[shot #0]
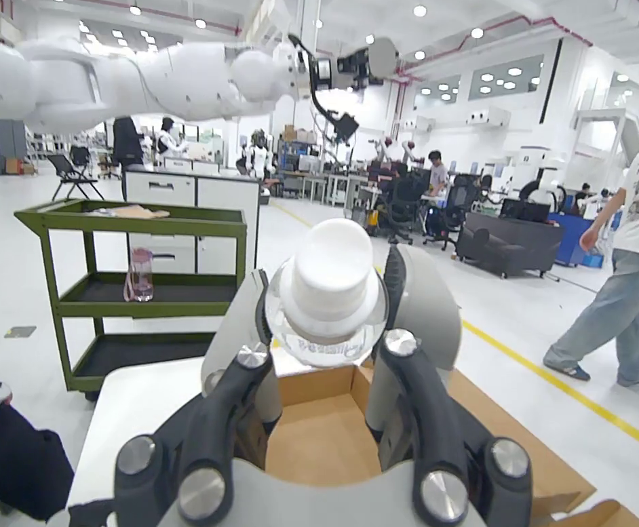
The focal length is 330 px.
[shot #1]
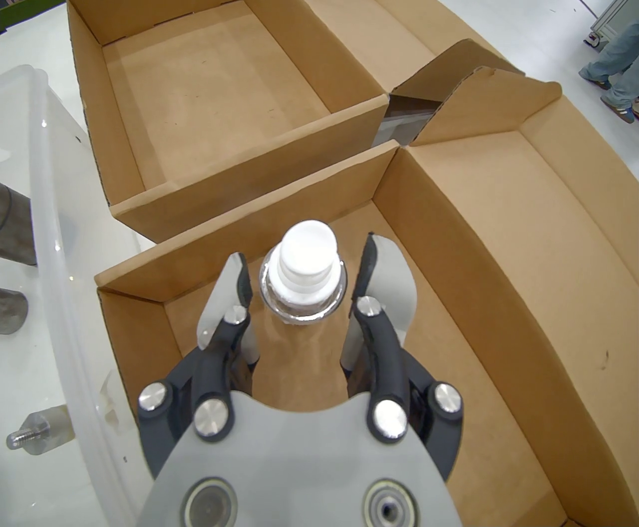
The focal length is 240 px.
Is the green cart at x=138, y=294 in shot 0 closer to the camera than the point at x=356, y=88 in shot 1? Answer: no
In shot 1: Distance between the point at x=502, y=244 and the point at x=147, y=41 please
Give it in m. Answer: approximately 0.44 m
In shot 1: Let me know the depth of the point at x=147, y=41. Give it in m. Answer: approximately 0.28 m
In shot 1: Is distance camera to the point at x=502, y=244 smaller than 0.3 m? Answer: yes
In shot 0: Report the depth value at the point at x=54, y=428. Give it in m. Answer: approximately 1.16 m
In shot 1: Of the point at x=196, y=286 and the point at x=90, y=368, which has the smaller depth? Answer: the point at x=90, y=368
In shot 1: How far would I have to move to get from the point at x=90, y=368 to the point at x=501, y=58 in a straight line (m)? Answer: approximately 0.33 m
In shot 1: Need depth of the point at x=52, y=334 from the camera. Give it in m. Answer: approximately 0.09 m
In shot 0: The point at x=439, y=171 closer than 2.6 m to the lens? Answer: no
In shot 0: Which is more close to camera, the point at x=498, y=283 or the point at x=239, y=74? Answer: the point at x=239, y=74
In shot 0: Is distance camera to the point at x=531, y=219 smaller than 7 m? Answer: yes
